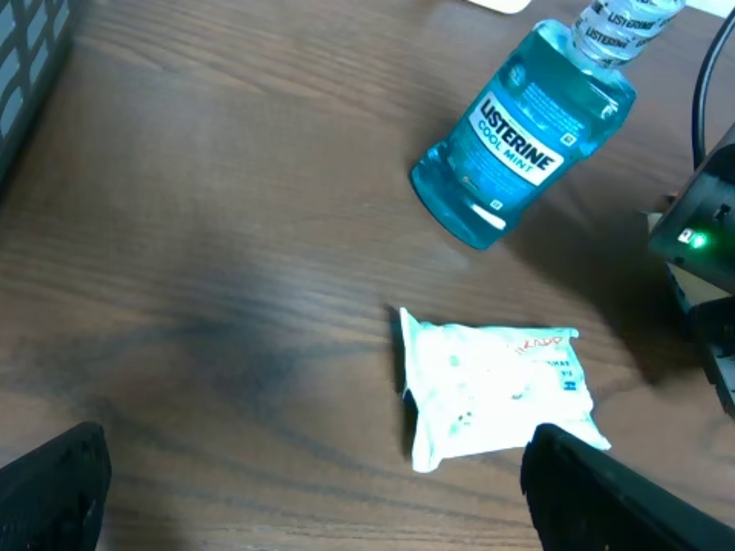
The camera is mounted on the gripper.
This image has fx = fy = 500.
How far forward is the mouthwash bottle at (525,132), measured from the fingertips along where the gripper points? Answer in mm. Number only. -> 201
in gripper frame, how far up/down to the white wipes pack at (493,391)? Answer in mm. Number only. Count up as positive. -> -103
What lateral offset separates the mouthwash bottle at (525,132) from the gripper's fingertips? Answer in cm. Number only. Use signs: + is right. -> +11.5
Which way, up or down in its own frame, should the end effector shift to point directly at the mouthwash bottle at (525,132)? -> up
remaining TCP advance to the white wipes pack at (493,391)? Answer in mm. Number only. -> 145
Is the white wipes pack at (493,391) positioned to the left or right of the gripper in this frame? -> right
